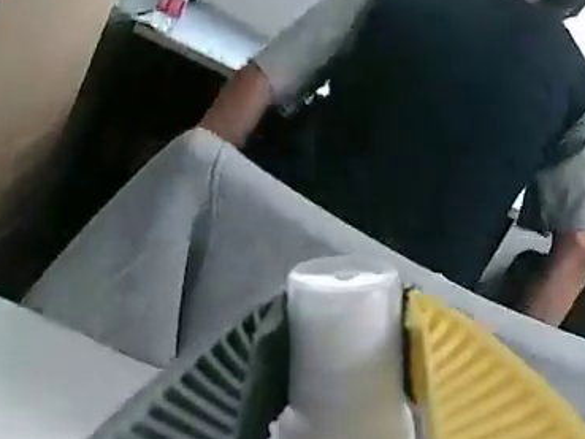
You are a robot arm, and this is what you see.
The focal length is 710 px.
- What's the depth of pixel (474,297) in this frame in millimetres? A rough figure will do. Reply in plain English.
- Looks like 563 millimeters.
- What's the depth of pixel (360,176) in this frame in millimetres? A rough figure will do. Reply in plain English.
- Looks like 886 millimeters.
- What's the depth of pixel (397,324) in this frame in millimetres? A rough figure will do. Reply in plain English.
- Looks like 123 millimeters.
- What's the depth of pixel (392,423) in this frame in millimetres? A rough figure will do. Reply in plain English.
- Looks like 125 millimeters.
